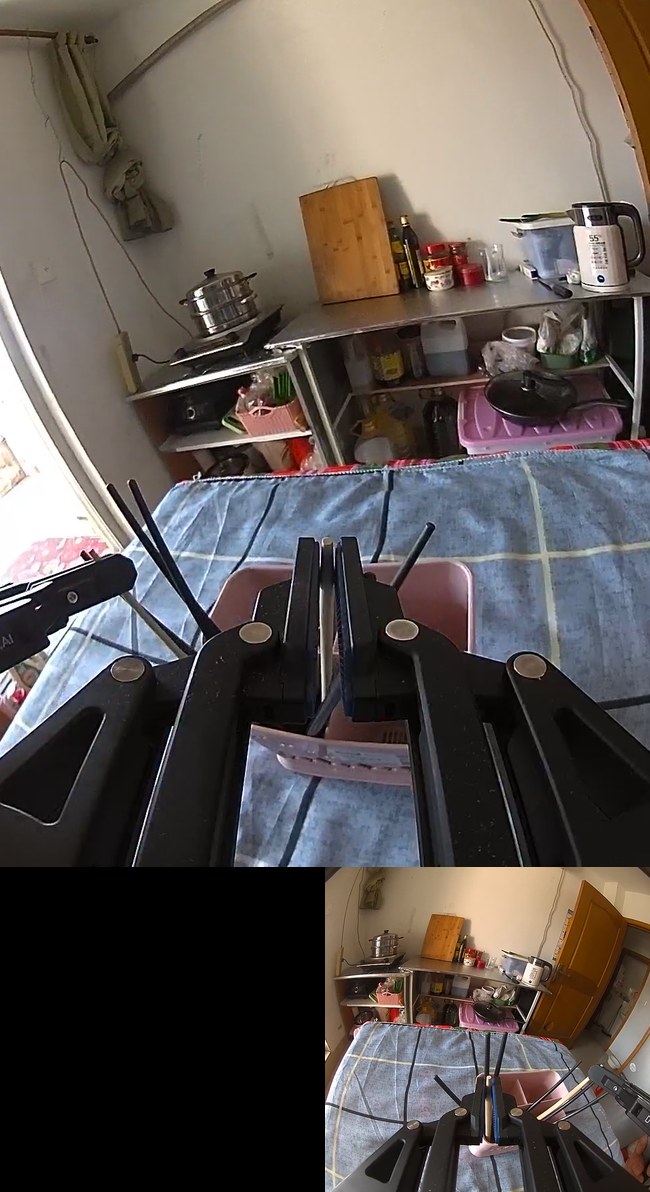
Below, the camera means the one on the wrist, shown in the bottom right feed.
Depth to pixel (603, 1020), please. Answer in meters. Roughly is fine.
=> 2.85
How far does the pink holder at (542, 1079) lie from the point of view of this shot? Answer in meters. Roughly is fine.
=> 0.25
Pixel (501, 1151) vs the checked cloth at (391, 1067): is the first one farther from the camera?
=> No.
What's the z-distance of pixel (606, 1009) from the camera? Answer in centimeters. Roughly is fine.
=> 269
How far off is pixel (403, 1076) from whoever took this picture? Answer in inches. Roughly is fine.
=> 12
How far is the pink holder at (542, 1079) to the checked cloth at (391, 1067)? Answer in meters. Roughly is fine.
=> 0.34
